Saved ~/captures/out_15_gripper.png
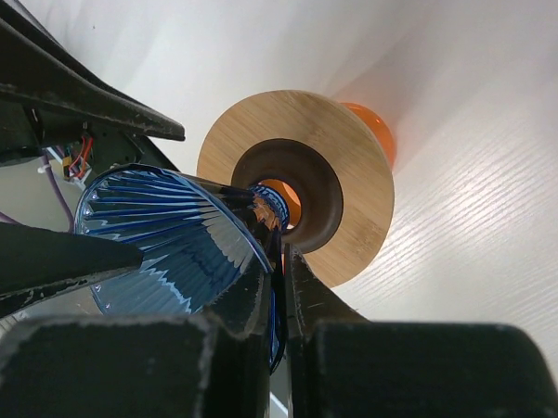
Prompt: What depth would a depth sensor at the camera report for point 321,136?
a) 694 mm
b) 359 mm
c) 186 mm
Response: c

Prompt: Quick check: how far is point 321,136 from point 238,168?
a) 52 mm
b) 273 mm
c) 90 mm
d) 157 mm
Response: a

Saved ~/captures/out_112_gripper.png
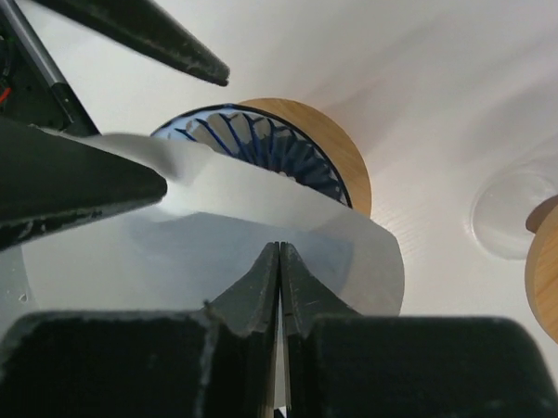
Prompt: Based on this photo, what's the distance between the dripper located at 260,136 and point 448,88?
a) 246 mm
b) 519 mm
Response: a

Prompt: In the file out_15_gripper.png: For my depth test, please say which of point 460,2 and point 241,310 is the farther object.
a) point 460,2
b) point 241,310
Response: a

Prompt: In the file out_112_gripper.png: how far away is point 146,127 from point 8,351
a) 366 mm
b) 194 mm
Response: a

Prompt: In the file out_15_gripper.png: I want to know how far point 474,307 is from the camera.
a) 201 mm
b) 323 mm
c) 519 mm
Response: b

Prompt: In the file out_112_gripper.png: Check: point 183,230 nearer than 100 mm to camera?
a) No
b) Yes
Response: a

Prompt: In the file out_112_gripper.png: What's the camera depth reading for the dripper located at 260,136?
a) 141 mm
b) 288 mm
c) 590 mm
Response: a

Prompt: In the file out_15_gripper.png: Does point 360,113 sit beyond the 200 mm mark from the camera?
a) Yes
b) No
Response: a

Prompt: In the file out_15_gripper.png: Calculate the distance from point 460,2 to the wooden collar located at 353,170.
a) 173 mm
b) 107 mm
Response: a

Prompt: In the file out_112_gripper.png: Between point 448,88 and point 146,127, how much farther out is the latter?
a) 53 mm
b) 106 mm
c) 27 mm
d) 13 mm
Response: a

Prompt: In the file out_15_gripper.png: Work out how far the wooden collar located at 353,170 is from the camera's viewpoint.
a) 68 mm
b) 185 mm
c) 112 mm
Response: b

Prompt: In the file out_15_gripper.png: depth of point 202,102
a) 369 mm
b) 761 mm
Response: a

